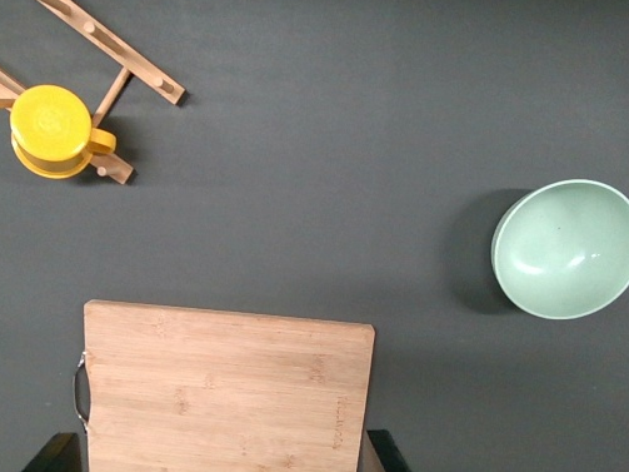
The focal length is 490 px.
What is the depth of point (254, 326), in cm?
54.3
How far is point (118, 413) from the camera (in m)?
0.585
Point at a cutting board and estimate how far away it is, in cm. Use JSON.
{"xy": [226, 402], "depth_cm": 56.7}
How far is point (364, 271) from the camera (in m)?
0.533
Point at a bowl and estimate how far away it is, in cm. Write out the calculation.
Pixel: (568, 248)
Opposite edges: (539, 189), (599, 309)
Apparent size = √((599 - 539)² + (309 - 189)²) = 134 px
Physical size ≈ 13.0 cm
Distance = focal length · physical size / apparent size = 490 · 13.0 / 134 = 47.5 cm
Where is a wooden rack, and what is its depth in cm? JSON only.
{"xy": [64, 18], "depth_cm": 45.7}
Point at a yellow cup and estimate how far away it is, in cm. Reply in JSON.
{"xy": [53, 130], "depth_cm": 42.3}
